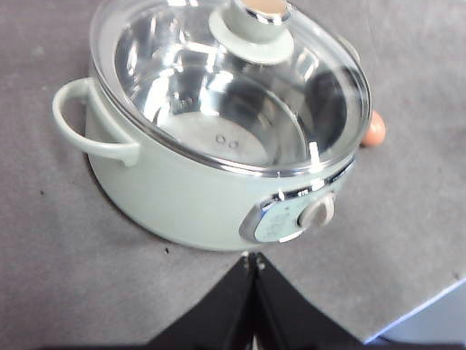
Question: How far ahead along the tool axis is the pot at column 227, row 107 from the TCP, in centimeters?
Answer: 35.5 cm

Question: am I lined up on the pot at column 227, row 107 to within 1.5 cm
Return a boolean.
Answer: False

